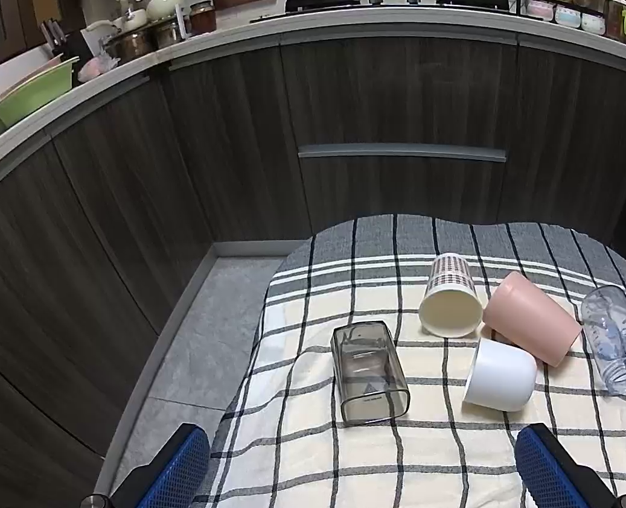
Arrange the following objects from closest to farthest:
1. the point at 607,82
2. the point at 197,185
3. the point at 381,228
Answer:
the point at 381,228 < the point at 607,82 < the point at 197,185

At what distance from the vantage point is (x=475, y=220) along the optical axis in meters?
1.07

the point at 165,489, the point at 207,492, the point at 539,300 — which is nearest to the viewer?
the point at 165,489

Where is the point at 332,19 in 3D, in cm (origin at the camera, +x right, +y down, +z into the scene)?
(2.5, -58.4, 78.3)

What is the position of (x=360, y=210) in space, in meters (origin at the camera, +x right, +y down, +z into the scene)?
(0.144, -0.137, 1.155)

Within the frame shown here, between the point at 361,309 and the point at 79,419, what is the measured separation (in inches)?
28.37

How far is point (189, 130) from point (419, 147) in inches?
27.19

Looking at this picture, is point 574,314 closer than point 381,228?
Yes

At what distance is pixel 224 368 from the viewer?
3.366 ft

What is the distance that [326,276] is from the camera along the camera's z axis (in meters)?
0.53

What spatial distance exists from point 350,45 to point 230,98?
0.37 meters

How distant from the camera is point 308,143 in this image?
104.9cm

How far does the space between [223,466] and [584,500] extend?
1.119ft

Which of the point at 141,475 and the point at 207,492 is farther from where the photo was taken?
the point at 207,492

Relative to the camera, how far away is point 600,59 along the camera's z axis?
645 millimetres

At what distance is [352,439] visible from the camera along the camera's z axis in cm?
33.2

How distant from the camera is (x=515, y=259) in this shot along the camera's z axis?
498 millimetres

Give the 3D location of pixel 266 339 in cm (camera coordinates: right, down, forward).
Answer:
(-6.0, 10.6, 45.6)

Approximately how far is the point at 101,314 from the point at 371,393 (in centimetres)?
74.2

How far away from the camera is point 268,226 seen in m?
1.27

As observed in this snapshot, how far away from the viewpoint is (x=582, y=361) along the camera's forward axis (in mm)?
346

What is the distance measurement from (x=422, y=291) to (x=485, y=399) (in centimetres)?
19.5

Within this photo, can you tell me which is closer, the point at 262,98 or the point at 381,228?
the point at 381,228
